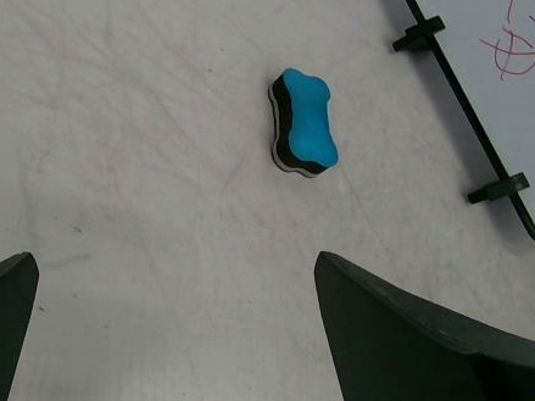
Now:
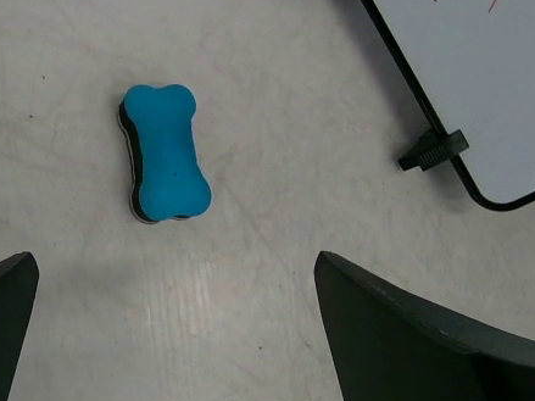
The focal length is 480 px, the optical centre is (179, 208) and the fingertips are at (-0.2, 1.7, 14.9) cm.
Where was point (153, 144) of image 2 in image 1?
[300, 108]
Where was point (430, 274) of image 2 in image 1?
[494, 293]
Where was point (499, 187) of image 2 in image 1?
out of view
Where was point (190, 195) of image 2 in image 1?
[323, 151]
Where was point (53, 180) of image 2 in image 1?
[219, 116]
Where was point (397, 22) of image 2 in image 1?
[472, 89]
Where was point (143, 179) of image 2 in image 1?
[291, 128]
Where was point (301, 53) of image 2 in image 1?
[396, 99]
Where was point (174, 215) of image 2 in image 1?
[311, 161]
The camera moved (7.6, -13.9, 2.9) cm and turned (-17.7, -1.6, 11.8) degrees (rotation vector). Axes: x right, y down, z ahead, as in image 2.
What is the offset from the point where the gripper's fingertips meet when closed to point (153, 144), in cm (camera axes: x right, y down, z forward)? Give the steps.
In image 1: (300, 108)
Lens distortion: small
Corrected for the turn = (300, 108) rotated by (17.7, 1.6, -11.8) degrees = (289, -93)
Parallax in y = -93 − 144 = -237 px
Pixels from centre = -93 − 208 = -301 px
Depth = (focal length × move down − pixels from centre × move ahead) ÷ parallax = (480 × (-13.9) − (-301) × 2.9) ÷ (-237) = (-6672 − (-872.9)) ÷ (-237) = -5799.1 ÷ (-237) = 24.5 cm
Right of the camera = (x − centre x) × depth ÷ focal length = (153 − 179) × 24.5 ÷ 480 = -1.3 cm
Down from the camera = (y − centre y) × depth ÷ focal length = (144 − 208) × 24.5 ÷ 480 = -3.3 cm
Offset = (right, down, depth) − fingertips = (-1.3, -3.3, 24.5) − (-0.2, 1.7, 14.9) = (-1.1, -5.0, 9.6) cm
Would the fingertips close on that exact spot? no
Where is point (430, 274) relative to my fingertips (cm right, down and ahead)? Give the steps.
In image 1: (494, 293)
Lens distortion: small
Corrected for the turn = (494, 293) rotated by (17.7, 1.6, -11.8) degrees = (514, 74)
Parallax in y = 74 − 274 = -200 px
Pixels from centre = 74 − 208 = -134 px
Depth = (focal length × move down − pixels from centre × move ahead) ÷ parallax = (480 × (-13.9) − (-134) × 2.9) ÷ (-200) = (-6672 − (-388.6)) ÷ (-200) = -6283.4 ÷ (-200) = 31.4 cm
Right of the camera ≈ 16.6 cm
Down from the camera ≈ 4.4 cm
Offset = (right, down, depth) − fingertips = (16.6, 4.4, 31.4) − (-0.2, 1.7, 14.9) = (16.8, 2.7, 16.5) cm
Would the fingertips close on that exact spot? no
